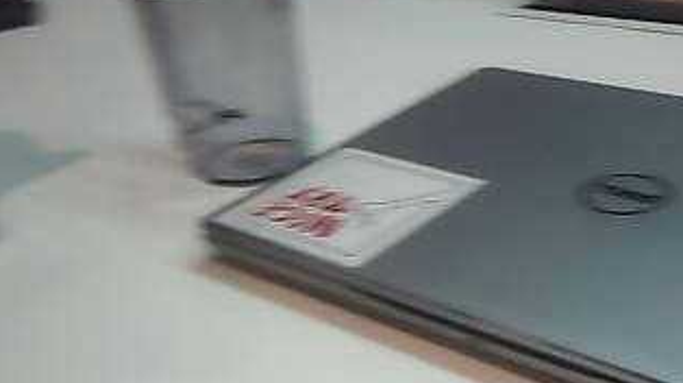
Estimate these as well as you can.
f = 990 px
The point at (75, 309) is 0 in above the work surface.
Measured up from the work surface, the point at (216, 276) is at 0 in.
